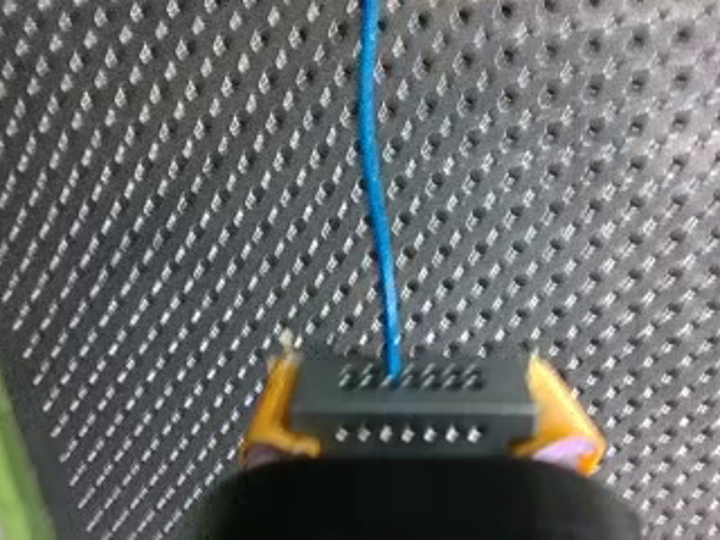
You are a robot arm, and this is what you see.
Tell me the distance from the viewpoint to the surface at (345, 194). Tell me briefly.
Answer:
The surface at (345, 194) has a depth from the camera of 14.4 inches.
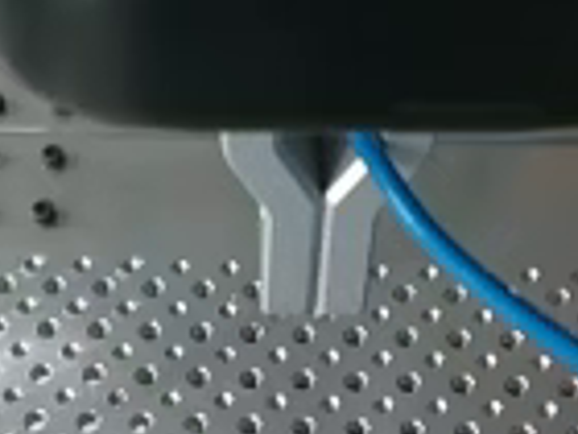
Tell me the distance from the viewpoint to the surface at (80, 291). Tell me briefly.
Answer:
The surface at (80, 291) has a depth from the camera of 19.5 inches.
